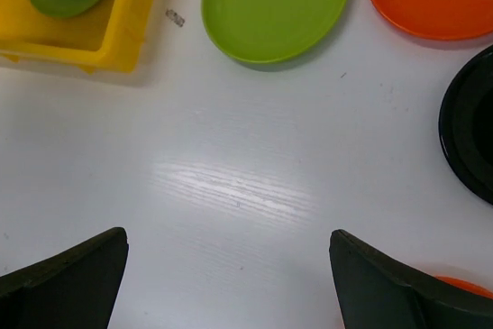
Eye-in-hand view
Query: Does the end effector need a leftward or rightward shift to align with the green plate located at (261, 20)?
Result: Right.
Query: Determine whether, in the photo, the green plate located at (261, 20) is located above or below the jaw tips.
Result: Above.
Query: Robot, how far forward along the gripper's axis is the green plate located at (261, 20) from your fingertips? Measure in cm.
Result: 29.0cm.
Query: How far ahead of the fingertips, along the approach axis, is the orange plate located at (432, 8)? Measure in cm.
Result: 25.0cm.
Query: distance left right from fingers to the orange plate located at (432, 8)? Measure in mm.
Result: 178mm to the right.
